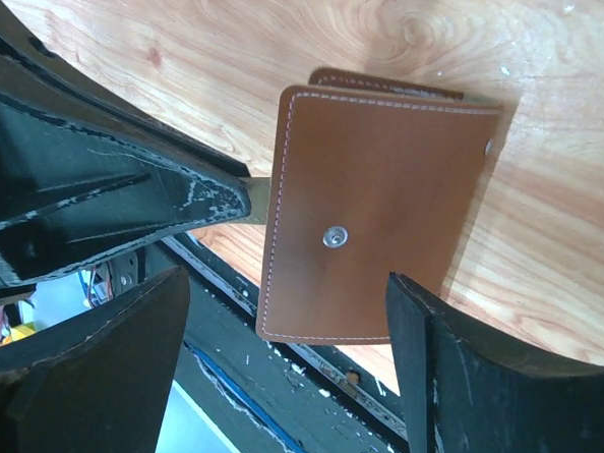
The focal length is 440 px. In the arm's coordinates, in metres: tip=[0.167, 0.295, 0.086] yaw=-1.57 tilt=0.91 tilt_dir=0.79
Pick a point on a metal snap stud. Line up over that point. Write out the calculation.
Metal snap stud: at (336, 234)
Where the gripper would land: (322, 263)
Gap right in the picture ≈ 0.003 m
Gap up in the picture ≈ 0.010 m
Picture right, in the arm's axes = (cos(yaw), sin(yaw)) = (cos(-1.57), sin(-1.57)) = (0.001, -1.000)
Picture up, in the arm's axes = (-sin(yaw), cos(yaw)) = (1.000, 0.001)
Move = gap right × picture right + gap up × picture up = 0.003 × (0.001, -1.000) + 0.010 × (1.000, 0.001) = (0.010, -0.003) m
Goal = tip + move = (0.167, 0.295) + (0.010, -0.003) = (0.177, 0.292) m
Distance to move = √(0.010² + (-0.003)²) = 0.010 m
Lined up already (within 0.02 m)? 0.010 < 0.02, so yes
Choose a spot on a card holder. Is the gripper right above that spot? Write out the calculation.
Card holder: at (375, 228)
Where the gripper would land: (322, 263)
Gap right in the picture ≈ 0.012 m
Gap up in the picture ≈ 0.012 m
Picture right, in the arm's axes = (cos(yaw), sin(yaw)) = (cos(-1.57), sin(-1.57)) = (0.001, -1.000)
Picture up, in the arm's axes = (-sin(yaw), cos(yaw)) = (1.000, 0.001)
Move = gap right × picture right + gap up × picture up = 0.012 × (0.001, -1.000) + 0.012 × (1.000, 0.001) = (0.012, -0.012) m
Goal = tip + move = (0.167, 0.295) + (0.012, -0.012) = (0.179, 0.283) m
Distance to move = √(0.012² + (-0.012)²) = 0.017 m
Lined up (within 0.02 m)? 0.017 < 0.02, so yes
